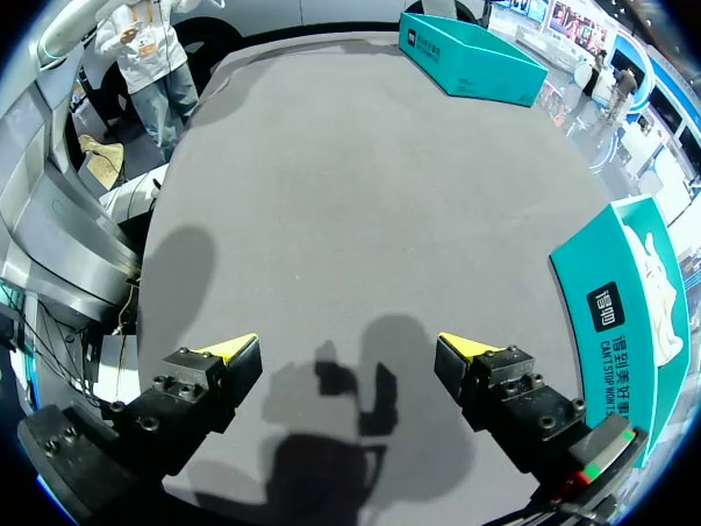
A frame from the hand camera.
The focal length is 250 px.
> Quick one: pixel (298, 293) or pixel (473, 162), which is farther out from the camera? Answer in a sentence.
Pixel (473, 162) is the farther one.
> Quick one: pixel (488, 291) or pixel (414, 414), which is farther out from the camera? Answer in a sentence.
Pixel (488, 291) is the farther one.
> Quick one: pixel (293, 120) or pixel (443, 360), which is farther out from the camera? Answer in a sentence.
Pixel (293, 120) is the farther one.
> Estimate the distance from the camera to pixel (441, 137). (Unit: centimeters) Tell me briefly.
Estimated at 37.0 cm.
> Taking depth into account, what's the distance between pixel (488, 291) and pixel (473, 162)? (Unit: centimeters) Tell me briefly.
About 22.0 cm apart.
